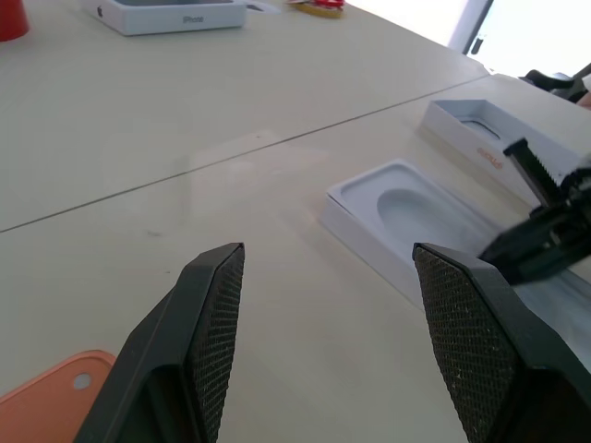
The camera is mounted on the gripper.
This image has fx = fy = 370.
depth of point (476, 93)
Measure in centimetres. The depth is 55.2 centimetres.
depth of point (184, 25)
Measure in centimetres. The depth is 44.2 centimetres.
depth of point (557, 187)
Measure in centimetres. The depth is 22.7 centimetres.
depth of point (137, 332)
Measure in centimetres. The depth is 6.4 centimetres.
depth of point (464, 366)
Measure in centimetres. The depth is 7.3 centimetres.
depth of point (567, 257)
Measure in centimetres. The depth is 20.6 centimetres.
